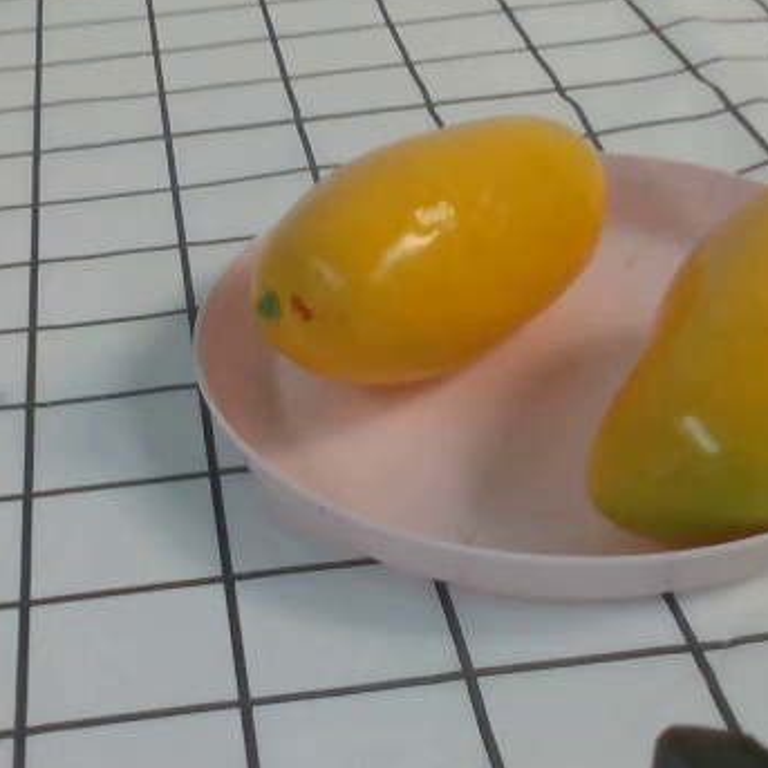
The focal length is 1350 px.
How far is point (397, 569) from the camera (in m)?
0.32
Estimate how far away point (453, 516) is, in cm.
32.4
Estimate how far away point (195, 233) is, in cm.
44.4
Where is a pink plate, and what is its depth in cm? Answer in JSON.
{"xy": [451, 478], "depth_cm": 33.5}
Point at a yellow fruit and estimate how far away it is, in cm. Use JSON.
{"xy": [455, 231], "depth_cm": 32.0}
